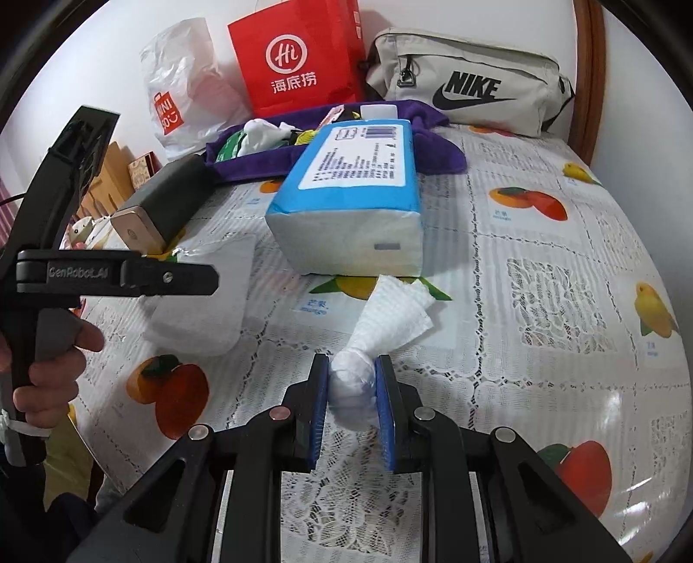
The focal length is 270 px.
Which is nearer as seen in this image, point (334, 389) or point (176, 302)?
point (334, 389)

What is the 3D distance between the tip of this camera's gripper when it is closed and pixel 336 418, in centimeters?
3.0

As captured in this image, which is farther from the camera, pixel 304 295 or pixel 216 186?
pixel 216 186

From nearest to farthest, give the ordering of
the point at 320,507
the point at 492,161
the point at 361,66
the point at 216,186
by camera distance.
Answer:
the point at 320,507 < the point at 492,161 < the point at 216,186 < the point at 361,66

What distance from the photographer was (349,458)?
0.110 metres

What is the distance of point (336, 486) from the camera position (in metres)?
0.102

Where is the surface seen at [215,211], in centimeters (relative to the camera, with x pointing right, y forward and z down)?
(-15.8, 27.0, -9.7)

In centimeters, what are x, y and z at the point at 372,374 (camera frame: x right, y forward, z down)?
(0.9, 10.8, 3.3)

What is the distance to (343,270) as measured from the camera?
0.173m

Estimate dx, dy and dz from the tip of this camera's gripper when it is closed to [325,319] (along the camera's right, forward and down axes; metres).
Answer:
(-0.017, 0.029, -0.022)

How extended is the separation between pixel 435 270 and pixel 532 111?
400 millimetres

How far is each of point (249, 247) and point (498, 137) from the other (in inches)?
15.55

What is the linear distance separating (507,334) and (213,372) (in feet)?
0.585

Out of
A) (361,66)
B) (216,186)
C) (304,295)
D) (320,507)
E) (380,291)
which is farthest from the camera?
(361,66)

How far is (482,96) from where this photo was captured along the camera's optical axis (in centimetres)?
30.0

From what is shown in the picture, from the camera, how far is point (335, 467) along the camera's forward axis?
0.108 m

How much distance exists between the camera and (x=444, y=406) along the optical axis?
0.117 meters

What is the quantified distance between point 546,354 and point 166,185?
1.208 ft

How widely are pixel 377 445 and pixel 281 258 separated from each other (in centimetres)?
14.7

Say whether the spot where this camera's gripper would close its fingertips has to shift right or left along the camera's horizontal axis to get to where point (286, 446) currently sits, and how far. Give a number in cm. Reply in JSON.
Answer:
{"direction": "left", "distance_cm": 2.0}

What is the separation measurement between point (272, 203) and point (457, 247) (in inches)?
5.11

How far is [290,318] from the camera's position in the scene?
16.1 centimetres

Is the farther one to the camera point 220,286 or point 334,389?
point 220,286

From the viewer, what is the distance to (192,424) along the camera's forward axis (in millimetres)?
125

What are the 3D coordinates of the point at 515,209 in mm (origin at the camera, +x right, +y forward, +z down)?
(148, 201, -77)

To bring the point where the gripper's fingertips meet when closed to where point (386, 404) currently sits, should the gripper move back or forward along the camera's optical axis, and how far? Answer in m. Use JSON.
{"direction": "back", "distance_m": 0.048}

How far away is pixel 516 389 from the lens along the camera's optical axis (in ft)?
0.377
